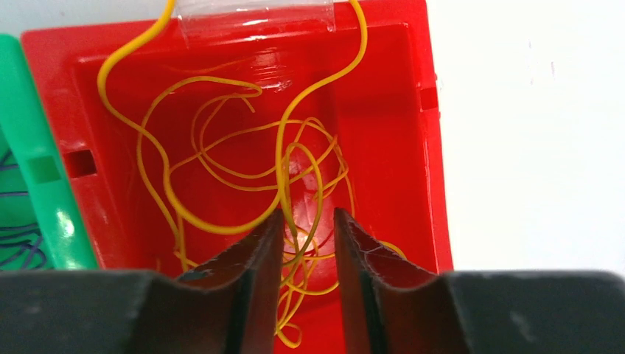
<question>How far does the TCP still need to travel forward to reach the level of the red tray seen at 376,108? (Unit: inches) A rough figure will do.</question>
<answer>1 in</answer>
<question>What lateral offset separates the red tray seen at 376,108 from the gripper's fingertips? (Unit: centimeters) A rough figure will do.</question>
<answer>right: 3 cm</answer>
